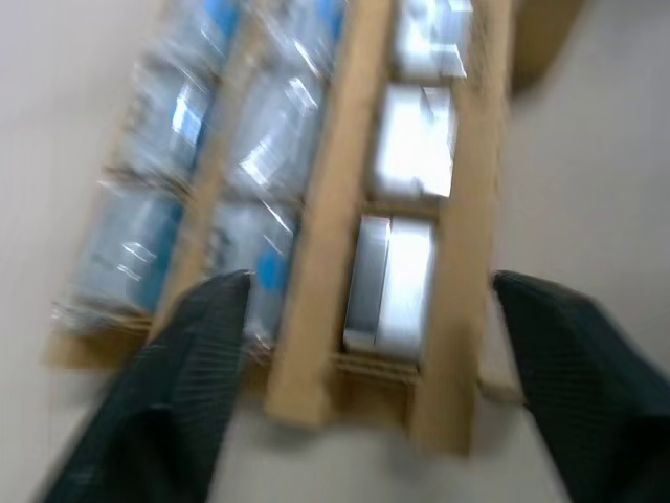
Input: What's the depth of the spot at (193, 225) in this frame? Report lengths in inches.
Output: Roughly 5.2 in.
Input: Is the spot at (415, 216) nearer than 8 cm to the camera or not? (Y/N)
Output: N.
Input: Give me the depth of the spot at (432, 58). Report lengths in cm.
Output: Roughly 13.2 cm.
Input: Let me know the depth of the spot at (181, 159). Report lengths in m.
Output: Roughly 0.136 m.
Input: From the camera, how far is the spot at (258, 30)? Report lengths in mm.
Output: Roughly 149 mm.
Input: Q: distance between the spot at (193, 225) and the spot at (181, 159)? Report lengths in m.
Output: Roughly 0.023 m.
